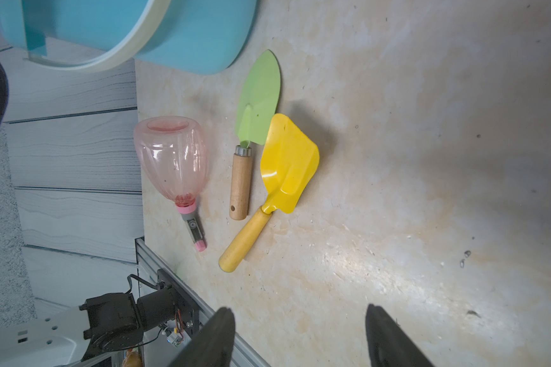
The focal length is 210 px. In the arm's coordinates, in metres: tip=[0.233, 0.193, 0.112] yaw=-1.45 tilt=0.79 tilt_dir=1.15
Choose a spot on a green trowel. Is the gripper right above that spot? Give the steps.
Green trowel: at (259, 98)
Where the gripper would land: (382, 249)
Offset right in the picture ≈ -0.138 m
Offset up in the picture ≈ 0.132 m
Picture right, in the arm's axes = (cos(yaw), sin(yaw)) = (cos(-1.45), sin(-1.45)) = (0.121, -0.993)
Picture up, in the arm's axes = (-sin(yaw), cos(yaw)) = (0.993, 0.121)
Move = offset right × picture right + offset up × picture up = -0.138 × (0.121, -0.993) + 0.132 × (0.993, 0.121) = (0.114, 0.153) m
Target = tip + move = (0.233, 0.193) + (0.114, 0.153) = (0.347, 0.346) m
Distance to move = √(0.114² + 0.153²) = 0.191 m
Lined up (within 0.02 m)? 0.191 ≥ 0.02, so no
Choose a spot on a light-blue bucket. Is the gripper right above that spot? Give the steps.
Light-blue bucket: at (182, 28)
Where the gripper would land: (382, 249)
Offset right in the picture ≈ -0.154 m
Offset up in the picture ≈ 0.176 m
Picture right, in the arm's axes = (cos(yaw), sin(yaw)) = (cos(-1.45), sin(-1.45)) = (0.121, -0.993)
Picture up, in the arm's axes = (-sin(yaw), cos(yaw)) = (0.993, 0.121)
Move = offset right × picture right + offset up × picture up = -0.154 × (0.121, -0.993) + 0.176 × (0.993, 0.121) = (0.156, 0.174) m
Target = tip + move = (0.233, 0.193) + (0.156, 0.174) = (0.389, 0.367) m
Distance to move = √(0.156² + 0.174²) = 0.234 m
Lined up (within 0.02 m)? 0.234 ≥ 0.02, so no
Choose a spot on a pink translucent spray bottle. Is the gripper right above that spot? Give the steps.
Pink translucent spray bottle: at (168, 137)
Where the gripper would land: (382, 249)
Offset right in the picture ≈ -0.246 m
Offset up in the picture ≈ 0.094 m
Picture right, in the arm's axes = (cos(yaw), sin(yaw)) = (cos(-1.45), sin(-1.45)) = (0.121, -0.993)
Picture up, in the arm's axes = (-sin(yaw), cos(yaw)) = (0.993, 0.121)
Move = offset right × picture right + offset up × picture up = -0.246 × (0.121, -0.993) + 0.094 × (0.993, 0.121) = (0.064, 0.256) m
Target = tip + move = (0.233, 0.193) + (0.064, 0.256) = (0.297, 0.449) m
Distance to move = √(0.064² + 0.256²) = 0.264 m
Lined up (within 0.02 m)? 0.264 ≥ 0.02, so no
